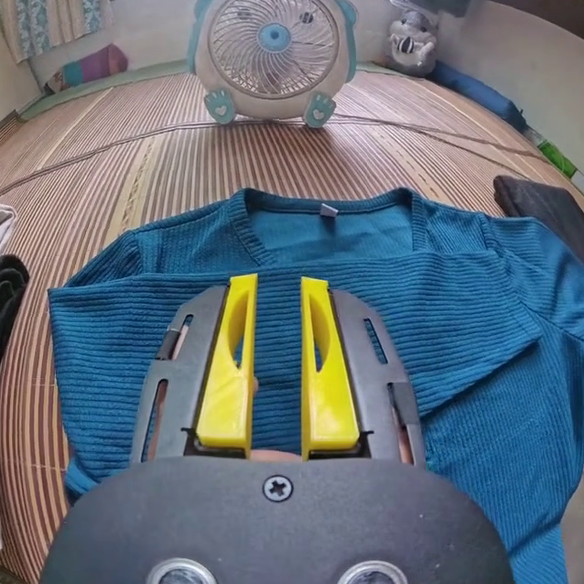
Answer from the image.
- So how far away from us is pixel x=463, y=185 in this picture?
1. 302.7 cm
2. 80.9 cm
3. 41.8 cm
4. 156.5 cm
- 3.
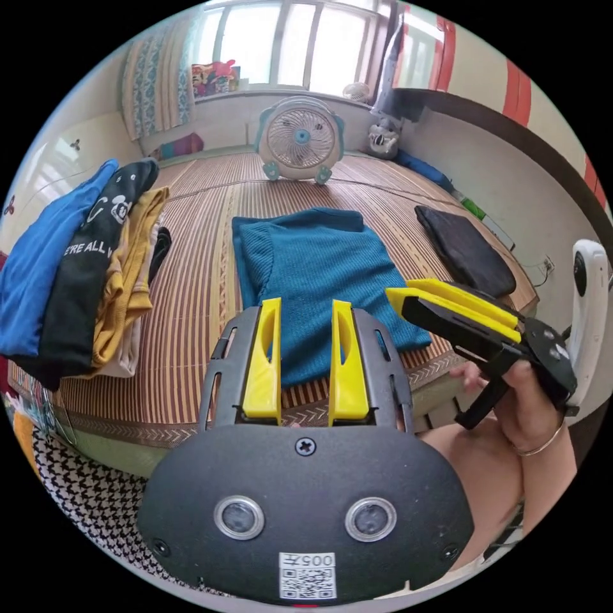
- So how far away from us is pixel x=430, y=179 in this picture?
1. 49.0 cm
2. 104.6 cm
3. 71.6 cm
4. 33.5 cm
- 2.
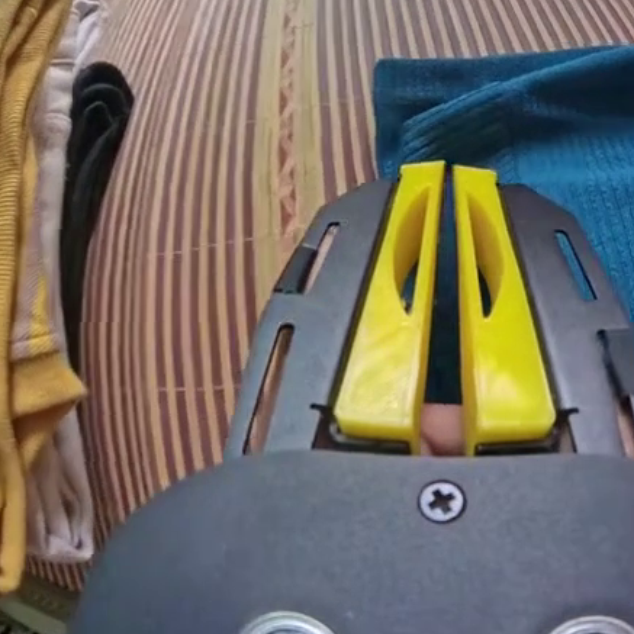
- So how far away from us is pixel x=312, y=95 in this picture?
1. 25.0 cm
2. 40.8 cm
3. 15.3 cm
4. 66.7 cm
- 1.
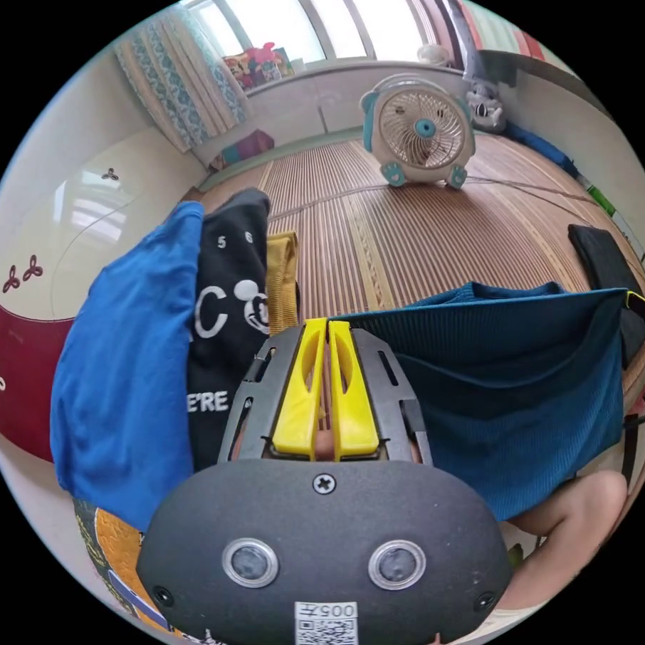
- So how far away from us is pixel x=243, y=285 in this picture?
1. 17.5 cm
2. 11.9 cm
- 1.
